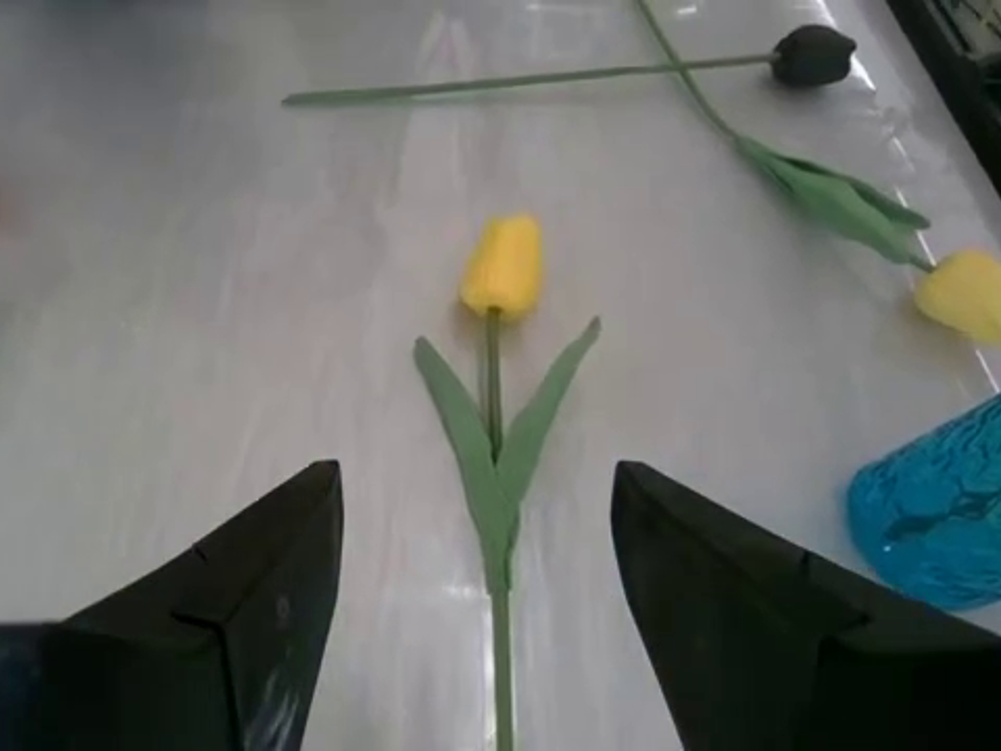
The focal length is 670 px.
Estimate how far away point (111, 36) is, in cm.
36.6
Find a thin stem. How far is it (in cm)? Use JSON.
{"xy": [499, 595], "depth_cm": 24.4}
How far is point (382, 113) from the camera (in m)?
0.360
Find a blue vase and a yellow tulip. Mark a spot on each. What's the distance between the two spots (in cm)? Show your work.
Blue vase: at (962, 503), depth ≈ 22.3 cm
Yellow tulip: at (972, 295), depth ≈ 30.5 cm
Difference across the image ≈ 10.8 cm
Depth difference = 30.5 − 22.3 = 8.2 cm
Distance = √(difference across the image² + depth difference²) = √(10.8² + 8.2²) = 13.6 cm
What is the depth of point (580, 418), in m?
0.283
